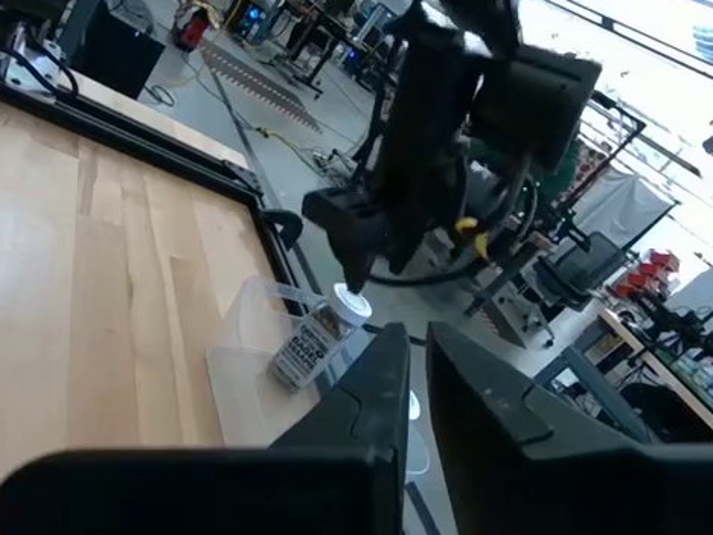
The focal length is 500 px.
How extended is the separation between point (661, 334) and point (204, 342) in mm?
3027

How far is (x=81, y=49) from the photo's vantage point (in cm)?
202.9

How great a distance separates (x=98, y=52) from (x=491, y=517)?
96.11 inches

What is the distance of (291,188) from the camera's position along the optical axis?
133.60 inches

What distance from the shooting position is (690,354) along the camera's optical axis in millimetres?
2785

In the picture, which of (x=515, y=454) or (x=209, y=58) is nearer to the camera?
(x=515, y=454)

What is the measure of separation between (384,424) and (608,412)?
302.0 cm

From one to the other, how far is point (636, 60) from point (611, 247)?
1.894 m

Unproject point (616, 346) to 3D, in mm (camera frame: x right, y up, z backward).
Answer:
(1549, -472, -2930)

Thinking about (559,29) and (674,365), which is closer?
(674,365)

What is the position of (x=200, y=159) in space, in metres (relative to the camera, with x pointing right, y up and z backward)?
(-0.232, 0.161, -0.737)

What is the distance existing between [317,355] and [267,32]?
5.468m

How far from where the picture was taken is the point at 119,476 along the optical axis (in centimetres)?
3.5

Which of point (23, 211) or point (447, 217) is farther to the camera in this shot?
point (23, 211)

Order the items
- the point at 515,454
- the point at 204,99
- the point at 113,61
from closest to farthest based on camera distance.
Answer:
the point at 515,454
the point at 113,61
the point at 204,99

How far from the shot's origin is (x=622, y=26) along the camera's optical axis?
424.6 cm

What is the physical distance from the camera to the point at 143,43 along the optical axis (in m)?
2.073

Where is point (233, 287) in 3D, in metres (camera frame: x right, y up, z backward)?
(-0.141, -0.023, -0.571)

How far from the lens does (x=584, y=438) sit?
0.199 ft

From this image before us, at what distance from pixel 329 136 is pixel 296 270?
452.3cm

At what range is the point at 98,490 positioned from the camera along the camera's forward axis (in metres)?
0.035

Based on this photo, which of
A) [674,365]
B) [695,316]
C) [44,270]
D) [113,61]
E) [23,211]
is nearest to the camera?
[44,270]

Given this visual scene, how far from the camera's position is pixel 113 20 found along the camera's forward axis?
6.598 ft
